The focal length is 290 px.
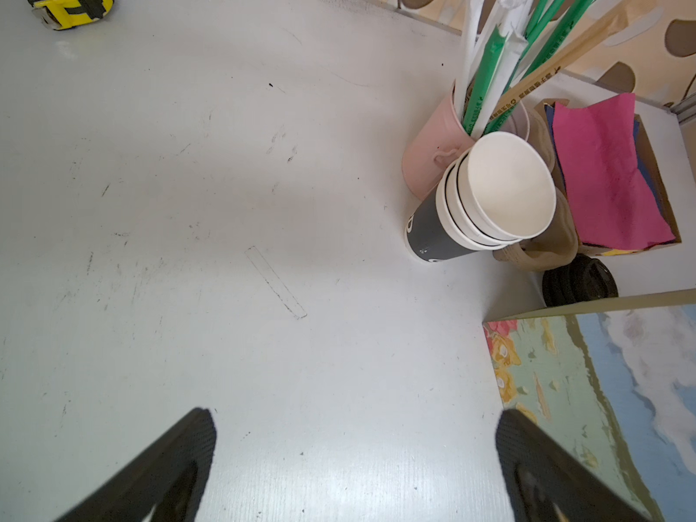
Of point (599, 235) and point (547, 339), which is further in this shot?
point (599, 235)

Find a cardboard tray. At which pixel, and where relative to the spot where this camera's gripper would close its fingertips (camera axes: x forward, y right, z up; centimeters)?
(655, 174), offset (32.5, 45.6, 17.1)

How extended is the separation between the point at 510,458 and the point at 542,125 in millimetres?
438

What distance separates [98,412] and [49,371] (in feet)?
0.17

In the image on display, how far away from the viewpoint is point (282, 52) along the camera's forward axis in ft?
1.23

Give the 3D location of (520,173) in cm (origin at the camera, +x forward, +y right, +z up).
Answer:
(24.7, 14.9, 7.1)

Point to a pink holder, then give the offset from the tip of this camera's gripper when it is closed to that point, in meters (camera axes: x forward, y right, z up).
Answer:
[431, 153], offset (0.223, 0.089, 0.161)

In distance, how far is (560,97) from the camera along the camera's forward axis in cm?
48.8

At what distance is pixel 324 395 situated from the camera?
0.29 meters

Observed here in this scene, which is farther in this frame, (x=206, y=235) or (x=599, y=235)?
(x=599, y=235)

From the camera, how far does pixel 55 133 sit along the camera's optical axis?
288 mm

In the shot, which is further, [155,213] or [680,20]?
[680,20]

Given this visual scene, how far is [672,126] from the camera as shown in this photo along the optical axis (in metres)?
0.56

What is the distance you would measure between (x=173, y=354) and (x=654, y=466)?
0.38m

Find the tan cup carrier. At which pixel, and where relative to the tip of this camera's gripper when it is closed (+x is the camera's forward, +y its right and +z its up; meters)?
(544, 250), offset (0.266, 0.247, 0.063)

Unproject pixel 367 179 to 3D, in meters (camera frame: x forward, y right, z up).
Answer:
(0.363, 0.025, 0.096)

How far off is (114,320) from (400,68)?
1.466ft

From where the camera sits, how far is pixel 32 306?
253 mm

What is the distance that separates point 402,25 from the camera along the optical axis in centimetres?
44.0

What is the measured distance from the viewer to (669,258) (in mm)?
471
